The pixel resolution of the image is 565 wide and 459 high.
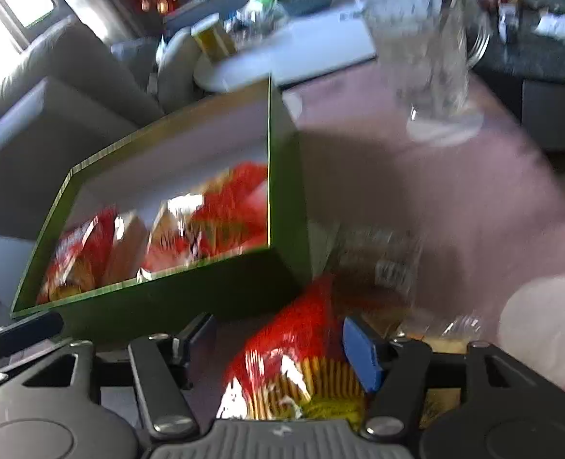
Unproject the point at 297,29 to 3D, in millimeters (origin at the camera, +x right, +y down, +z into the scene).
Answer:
(40, -504, 807)

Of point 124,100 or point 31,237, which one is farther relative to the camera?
point 31,237

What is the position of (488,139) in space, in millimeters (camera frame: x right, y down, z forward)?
(160, -70, 241)

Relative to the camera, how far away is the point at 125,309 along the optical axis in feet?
0.744

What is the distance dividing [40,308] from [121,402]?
100mm

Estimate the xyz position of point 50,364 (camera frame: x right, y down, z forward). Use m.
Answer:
(-0.056, 0.032, 0.069)

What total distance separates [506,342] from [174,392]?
17.0 cm

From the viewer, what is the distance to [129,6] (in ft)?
6.043

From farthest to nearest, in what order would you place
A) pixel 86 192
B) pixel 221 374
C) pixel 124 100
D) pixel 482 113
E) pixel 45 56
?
pixel 124 100 > pixel 45 56 > pixel 86 192 > pixel 482 113 > pixel 221 374

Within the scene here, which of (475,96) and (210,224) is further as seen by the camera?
(475,96)

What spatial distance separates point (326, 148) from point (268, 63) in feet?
1.709

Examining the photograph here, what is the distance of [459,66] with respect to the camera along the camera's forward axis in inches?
9.63

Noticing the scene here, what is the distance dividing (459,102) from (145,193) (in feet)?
1.119

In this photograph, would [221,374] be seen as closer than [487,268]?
No

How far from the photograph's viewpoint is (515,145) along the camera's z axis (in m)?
0.226

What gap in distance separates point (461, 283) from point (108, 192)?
391 millimetres

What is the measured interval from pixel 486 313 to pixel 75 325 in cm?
29.7

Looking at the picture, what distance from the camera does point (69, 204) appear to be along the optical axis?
0.364m

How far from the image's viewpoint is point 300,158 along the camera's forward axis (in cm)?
31.6

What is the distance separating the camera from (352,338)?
11.1 cm

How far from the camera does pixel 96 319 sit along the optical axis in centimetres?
24.1

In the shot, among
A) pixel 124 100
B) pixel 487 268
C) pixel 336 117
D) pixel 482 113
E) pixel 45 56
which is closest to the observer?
pixel 487 268

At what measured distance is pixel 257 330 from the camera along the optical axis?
0.231m
